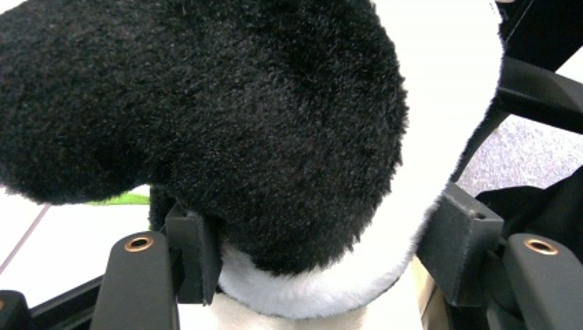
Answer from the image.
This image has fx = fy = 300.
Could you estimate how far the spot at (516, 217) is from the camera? about 37.1 cm
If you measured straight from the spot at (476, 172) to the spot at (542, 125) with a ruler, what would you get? about 49.0 cm
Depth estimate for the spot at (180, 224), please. about 7.8 cm
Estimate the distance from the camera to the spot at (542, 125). about 134.5 cm
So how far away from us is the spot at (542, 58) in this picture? about 41.4 cm
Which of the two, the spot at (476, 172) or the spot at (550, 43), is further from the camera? the spot at (476, 172)
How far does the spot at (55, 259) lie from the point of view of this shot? about 23.8 cm
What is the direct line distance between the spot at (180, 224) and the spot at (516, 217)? about 42.9 cm
